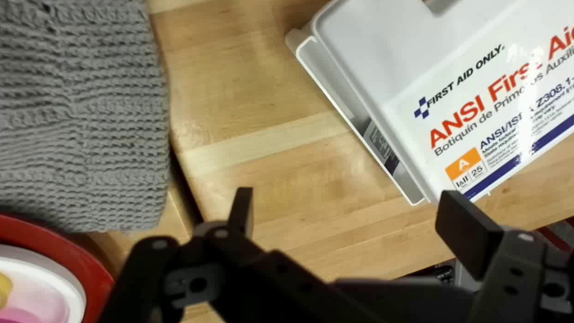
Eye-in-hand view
From the viewpoint, the worktop @ (293, 181) is farther than the white first-aid kit @ (455, 103) by approximately three inches.
Looking through the camera, the spot at pixel (62, 273) is about eleven inches away.
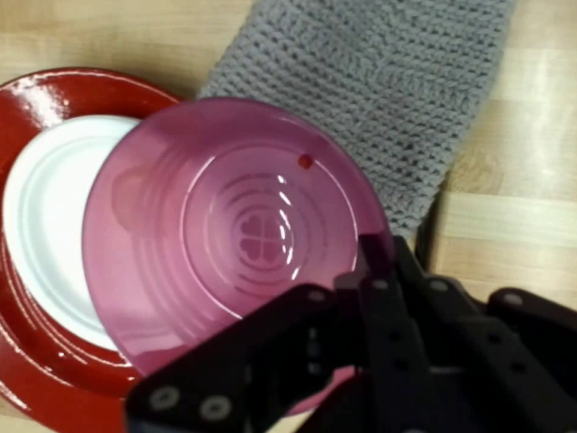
From the viewpoint, the white plate @ (51, 234) is farther than the pink bowl @ (256, 210) by approximately four inches.
Looking through the camera, the spot at pixel (33, 80) is about ten inches away.
